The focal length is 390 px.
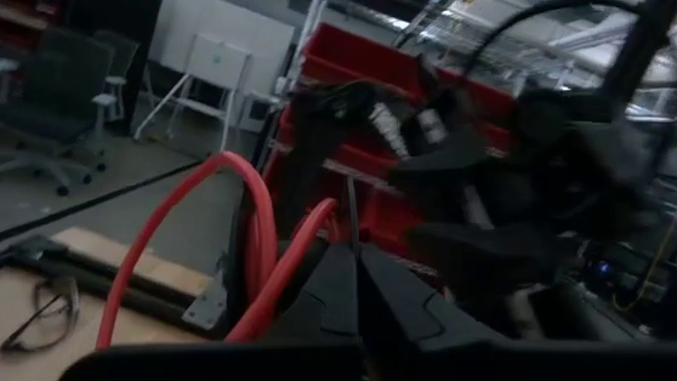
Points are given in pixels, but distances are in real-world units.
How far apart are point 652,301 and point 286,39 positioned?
4.951 m

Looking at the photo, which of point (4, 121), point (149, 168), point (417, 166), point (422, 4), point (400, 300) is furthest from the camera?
point (149, 168)

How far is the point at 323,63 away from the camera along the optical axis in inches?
70.03

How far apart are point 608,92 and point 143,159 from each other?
4231 millimetres

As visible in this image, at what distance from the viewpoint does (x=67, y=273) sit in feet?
1.921

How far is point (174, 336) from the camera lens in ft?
1.862

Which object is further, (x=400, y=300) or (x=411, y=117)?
(x=411, y=117)

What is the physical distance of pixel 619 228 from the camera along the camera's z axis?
0.725 ft

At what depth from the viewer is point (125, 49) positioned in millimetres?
3139

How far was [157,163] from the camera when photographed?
4053mm

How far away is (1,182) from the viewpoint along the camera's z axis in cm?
242.4

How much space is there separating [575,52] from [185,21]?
440.7cm

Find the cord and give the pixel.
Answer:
(250, 242)

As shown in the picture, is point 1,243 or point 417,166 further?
point 1,243

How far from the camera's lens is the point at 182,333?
58.0 centimetres

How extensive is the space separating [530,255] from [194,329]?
525 millimetres

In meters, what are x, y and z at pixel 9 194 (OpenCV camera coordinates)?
(-2.033, 0.027, 2.317)

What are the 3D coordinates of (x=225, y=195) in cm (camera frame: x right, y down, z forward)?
(-112.5, 5.5, 384.7)
